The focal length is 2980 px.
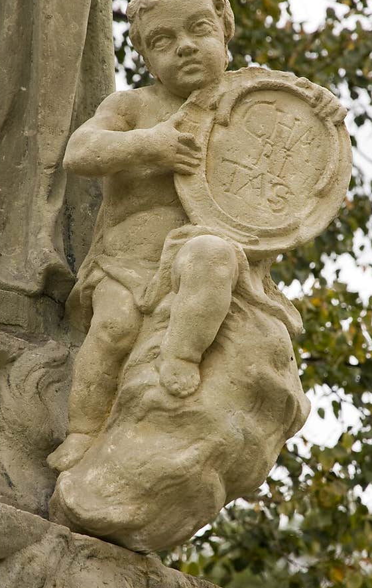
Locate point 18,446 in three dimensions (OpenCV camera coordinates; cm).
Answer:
(-44, 40, 779)

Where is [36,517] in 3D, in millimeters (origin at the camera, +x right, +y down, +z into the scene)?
(-356, 530, 7063)

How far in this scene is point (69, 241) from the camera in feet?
28.4

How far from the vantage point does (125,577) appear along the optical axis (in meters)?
7.32

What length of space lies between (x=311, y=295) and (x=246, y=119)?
662 centimetres

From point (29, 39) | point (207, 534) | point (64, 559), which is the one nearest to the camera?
point (64, 559)

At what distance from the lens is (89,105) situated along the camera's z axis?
9.04 metres

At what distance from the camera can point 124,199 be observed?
8042 mm

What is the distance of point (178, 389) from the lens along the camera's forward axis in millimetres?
7207

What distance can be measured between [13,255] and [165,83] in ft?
2.24

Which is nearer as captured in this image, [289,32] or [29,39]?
[29,39]

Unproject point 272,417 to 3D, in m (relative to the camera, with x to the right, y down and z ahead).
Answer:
(0.22, 0.31, 7.50)

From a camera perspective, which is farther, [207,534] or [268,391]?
[207,534]

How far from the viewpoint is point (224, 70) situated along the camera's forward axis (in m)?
8.20

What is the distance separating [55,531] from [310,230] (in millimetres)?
1199

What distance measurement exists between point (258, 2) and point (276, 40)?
0.74 feet

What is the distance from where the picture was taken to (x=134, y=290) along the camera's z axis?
7.74 meters

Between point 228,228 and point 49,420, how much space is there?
0.72m

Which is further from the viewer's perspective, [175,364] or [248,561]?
[248,561]

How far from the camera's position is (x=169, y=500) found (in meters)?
7.26

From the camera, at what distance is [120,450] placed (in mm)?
7277

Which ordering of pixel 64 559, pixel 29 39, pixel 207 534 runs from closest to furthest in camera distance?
pixel 64 559 → pixel 29 39 → pixel 207 534

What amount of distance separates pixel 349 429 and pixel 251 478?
6.73 m
